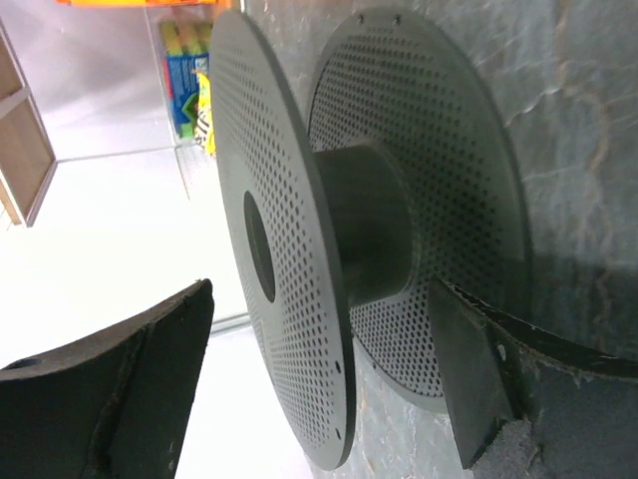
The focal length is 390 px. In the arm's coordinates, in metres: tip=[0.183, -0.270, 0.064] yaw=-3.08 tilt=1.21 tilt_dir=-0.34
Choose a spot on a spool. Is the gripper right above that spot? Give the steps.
Spool: at (288, 300)
Where the gripper would land: (319, 291)
Gap right in the picture ~ 0.003 m
Gap up in the picture ~ 0.002 m
Picture right, in the arm's axes = (cos(yaw), sin(yaw)) = (cos(-3.08), sin(-3.08)) = (-0.998, -0.062)
Picture up, in the arm's axes = (-sin(yaw), cos(yaw)) = (0.062, -0.998)
Move = gap right * picture right + gap up * picture up = 0.003 * (-0.998, -0.062) + 0.002 * (0.062, -0.998) = (-0.003, -0.002) m
Target = tip + move = (0.183, -0.270) + (-0.003, -0.002) = (0.180, -0.272) m
Distance to move = sqrt((-0.003)**2 + (-0.002)**2) = 0.004 m
Lined up (within 0.02 m)? 0.004 < 0.02, so yes
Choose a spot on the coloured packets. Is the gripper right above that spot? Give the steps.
Coloured packets: at (190, 76)
Where the gripper would land: (319, 291)
Gap right in the picture ~ -0.388 m
Gap up in the picture ~ 0.043 m
Picture right, in the arm's axes = (cos(yaw), sin(yaw)) = (cos(-3.08), sin(-3.08)) = (-0.998, -0.062)
Picture up, in the arm's axes = (-sin(yaw), cos(yaw)) = (0.062, -0.998)
Move = gap right * picture right + gap up * picture up = -0.388 * (-0.998, -0.062) + 0.043 * (0.062, -0.998) = (0.390, -0.019) m
Target = tip + move = (0.183, -0.270) + (0.390, -0.019) = (0.573, -0.289) m
Distance to move = sqrt(0.390**2 + (-0.019)**2) = 0.390 m
Lined up (within 0.02 m)? 0.390 >= 0.02, so no
